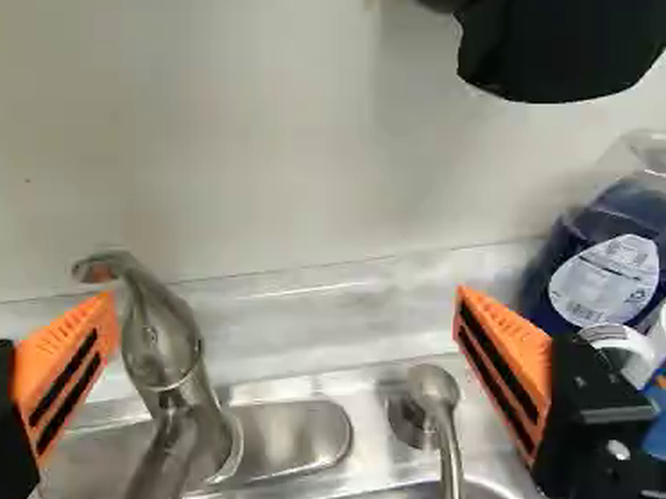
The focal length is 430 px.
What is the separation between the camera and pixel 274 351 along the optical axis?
431 millimetres

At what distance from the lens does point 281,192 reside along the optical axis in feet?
1.062

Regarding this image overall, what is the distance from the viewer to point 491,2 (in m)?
0.167

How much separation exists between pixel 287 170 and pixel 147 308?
13.8 cm

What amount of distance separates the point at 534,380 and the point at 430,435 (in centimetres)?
29.0

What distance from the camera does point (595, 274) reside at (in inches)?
14.11

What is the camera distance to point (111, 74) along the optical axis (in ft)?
0.740

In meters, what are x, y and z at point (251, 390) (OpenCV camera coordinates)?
(-0.078, 0.131, 0.413)

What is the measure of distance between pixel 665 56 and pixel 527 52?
0.675ft

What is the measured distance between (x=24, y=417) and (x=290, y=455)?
0.966 ft

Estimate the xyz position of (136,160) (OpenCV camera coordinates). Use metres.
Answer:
(-0.133, -0.060, 0.271)

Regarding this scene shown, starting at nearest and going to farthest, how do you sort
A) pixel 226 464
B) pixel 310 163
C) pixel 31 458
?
1. pixel 31 458
2. pixel 310 163
3. pixel 226 464

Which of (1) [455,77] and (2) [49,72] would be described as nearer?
(2) [49,72]

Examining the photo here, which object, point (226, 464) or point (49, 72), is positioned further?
point (226, 464)

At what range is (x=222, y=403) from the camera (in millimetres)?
398

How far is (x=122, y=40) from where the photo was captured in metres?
0.213

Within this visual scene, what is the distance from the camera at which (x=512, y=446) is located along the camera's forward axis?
0.409 m

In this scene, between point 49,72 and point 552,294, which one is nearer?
point 49,72

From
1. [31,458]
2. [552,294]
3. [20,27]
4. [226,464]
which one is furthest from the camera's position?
[552,294]

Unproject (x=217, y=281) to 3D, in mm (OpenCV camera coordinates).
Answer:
(-103, 28, 378)

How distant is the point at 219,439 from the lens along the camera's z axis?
345 millimetres

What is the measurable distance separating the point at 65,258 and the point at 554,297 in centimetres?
40.8

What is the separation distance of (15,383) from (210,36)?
0.193 meters
